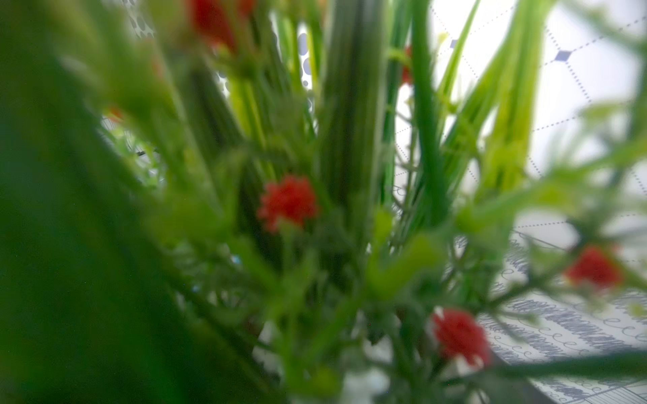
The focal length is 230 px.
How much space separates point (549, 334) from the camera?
0.267 m

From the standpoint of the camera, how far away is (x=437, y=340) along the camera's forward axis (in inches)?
3.43

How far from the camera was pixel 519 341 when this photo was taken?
294 millimetres

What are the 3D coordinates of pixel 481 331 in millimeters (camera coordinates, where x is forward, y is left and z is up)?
(79, -57, -44)

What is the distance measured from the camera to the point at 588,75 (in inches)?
8.21

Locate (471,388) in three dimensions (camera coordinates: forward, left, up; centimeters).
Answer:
(7.9, -5.3, -6.2)

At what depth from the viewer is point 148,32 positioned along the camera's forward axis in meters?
0.077

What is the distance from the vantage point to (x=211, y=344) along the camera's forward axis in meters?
0.084

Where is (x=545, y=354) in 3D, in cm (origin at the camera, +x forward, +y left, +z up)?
(28.4, -28.3, -18.3)

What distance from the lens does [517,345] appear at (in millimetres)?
298

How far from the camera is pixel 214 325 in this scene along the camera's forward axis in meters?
0.087

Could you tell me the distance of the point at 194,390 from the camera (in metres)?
0.072
